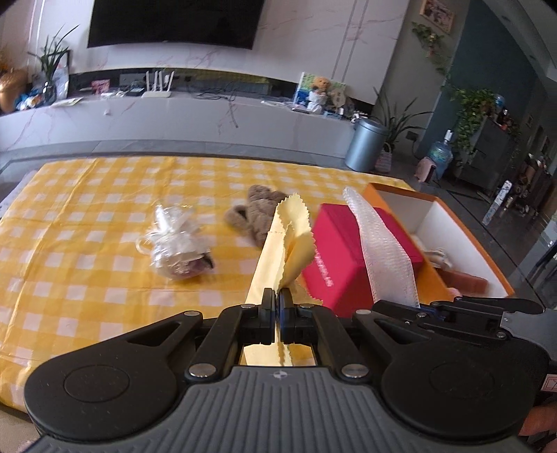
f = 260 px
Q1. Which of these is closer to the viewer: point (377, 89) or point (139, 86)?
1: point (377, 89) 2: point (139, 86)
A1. 2

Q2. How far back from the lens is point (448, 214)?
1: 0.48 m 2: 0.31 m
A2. 1

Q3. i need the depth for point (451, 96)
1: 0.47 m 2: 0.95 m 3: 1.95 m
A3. 3

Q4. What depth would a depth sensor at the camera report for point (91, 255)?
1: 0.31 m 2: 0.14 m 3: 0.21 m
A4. 1

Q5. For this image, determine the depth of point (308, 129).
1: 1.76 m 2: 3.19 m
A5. 1

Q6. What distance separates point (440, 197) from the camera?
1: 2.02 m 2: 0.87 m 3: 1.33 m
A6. 1

